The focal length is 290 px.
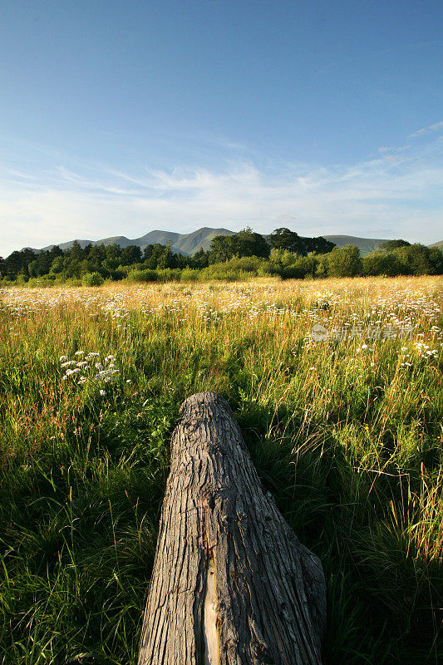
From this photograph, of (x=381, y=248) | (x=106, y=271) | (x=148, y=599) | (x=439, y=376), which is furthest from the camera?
(x=381, y=248)

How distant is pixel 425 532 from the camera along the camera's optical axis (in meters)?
1.84

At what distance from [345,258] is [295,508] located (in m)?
39.6

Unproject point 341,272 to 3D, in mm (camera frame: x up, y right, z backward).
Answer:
(7687, 15268, -36625)

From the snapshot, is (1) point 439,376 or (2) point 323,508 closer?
(2) point 323,508

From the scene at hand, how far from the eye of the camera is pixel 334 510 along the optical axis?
2244mm

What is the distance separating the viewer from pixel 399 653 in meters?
1.45

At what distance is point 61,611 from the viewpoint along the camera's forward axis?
1.53 m

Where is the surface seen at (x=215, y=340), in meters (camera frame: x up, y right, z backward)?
(-0.16, -0.12, -5.78)

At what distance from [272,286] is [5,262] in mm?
77098

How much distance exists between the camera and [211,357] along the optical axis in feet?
16.5

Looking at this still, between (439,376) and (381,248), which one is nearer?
(439,376)

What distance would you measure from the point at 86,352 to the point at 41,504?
2896 mm

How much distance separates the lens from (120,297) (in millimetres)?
10125

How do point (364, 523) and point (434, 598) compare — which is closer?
point (434, 598)

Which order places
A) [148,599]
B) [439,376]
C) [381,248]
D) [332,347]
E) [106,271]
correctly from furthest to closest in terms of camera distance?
1. [381,248]
2. [106,271]
3. [332,347]
4. [439,376]
5. [148,599]

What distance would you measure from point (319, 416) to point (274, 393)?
56 cm

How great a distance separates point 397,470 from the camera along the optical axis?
2529mm

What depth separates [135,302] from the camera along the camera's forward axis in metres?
9.18

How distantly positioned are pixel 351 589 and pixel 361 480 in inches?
32.7

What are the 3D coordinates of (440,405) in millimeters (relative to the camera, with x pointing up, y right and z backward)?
(-836, 2512, -3299)

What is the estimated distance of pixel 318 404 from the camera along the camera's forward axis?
3.21 metres

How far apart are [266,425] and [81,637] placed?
6.74ft
